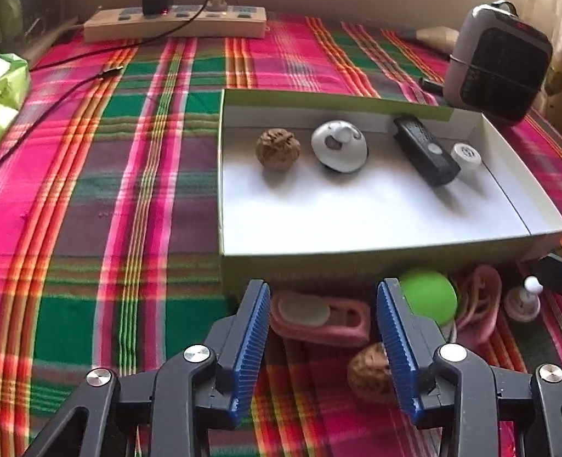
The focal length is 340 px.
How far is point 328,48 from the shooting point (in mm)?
401

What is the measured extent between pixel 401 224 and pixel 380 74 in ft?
0.805

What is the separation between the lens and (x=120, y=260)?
0.567ft

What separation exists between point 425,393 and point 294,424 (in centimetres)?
8.5

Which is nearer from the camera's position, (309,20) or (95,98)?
(95,98)

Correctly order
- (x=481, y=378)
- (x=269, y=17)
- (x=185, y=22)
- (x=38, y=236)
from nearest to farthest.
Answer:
(x=481, y=378) < (x=38, y=236) < (x=185, y=22) < (x=269, y=17)

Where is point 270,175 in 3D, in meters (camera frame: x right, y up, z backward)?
(-0.008, 0.035, -0.224)

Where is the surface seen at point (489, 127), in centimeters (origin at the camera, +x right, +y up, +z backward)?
(19.0, 9.1, -25.7)

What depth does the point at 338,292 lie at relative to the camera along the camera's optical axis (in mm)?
177

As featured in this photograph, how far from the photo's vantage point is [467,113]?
26.4cm

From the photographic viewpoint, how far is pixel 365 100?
0.248 meters

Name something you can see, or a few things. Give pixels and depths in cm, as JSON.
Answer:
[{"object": "pink case", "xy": [323, 315], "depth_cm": 14.4}, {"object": "black remote", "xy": [424, 151], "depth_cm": 23.2}, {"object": "walnut", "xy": [277, 149], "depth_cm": 21.2}, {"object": "white cap", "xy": [466, 154], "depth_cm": 24.5}, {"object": "white dome", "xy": [339, 145], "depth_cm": 22.8}, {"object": "green ball", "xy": [427, 296], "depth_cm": 14.6}]

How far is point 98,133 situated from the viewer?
23.6 centimetres

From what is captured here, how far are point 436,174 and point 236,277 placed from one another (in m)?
0.165

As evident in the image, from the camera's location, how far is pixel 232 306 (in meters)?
0.167

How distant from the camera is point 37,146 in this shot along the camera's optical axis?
218mm

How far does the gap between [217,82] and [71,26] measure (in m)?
0.349

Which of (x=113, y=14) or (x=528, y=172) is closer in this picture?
(x=528, y=172)
